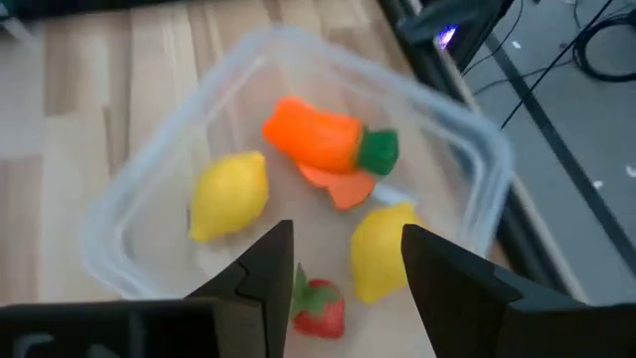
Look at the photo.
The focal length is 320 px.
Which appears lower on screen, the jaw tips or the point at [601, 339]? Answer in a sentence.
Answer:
The point at [601, 339] is lower in the image.
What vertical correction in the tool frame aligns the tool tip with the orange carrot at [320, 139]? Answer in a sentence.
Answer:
In the end effector frame, the vertical misalignment between the approach axis and the orange carrot at [320, 139] is 0.8 centimetres up.
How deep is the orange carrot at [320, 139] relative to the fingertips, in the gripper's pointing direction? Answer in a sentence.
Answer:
Measured along the approach axis, the fingertips are short of the orange carrot at [320, 139] by 10.7 centimetres.
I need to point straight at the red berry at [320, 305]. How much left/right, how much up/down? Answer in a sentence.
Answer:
The horizontal and vertical correction to target the red berry at [320, 305] is 0.8 centimetres left and 6.7 centimetres down.
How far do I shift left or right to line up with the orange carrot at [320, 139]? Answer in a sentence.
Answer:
Measured left/right from the fingertips, the orange carrot at [320, 139] sits 0.7 centimetres left.
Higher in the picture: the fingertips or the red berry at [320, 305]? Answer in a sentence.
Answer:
The fingertips are higher in the picture.
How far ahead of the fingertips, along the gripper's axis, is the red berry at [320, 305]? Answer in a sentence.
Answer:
Looking down the gripper's axis, the fingertips are behind the red berry at [320, 305] by 4.2 centimetres.
